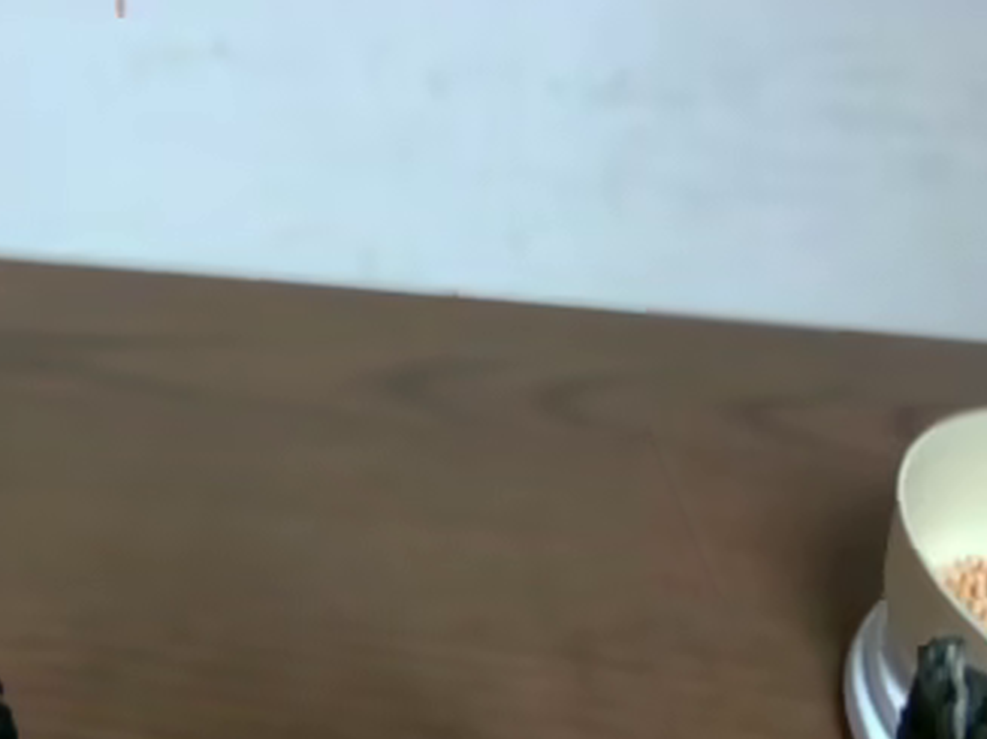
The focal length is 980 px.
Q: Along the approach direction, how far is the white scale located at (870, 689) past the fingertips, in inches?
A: 8.2
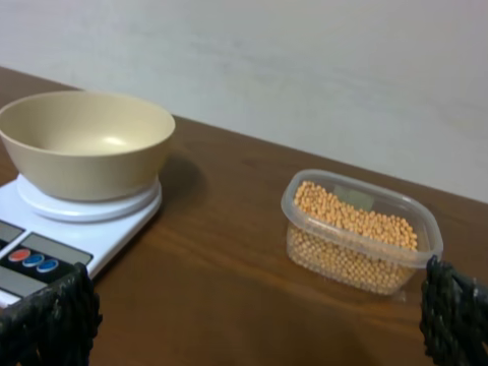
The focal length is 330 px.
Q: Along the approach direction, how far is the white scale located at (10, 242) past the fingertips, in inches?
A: 6.6
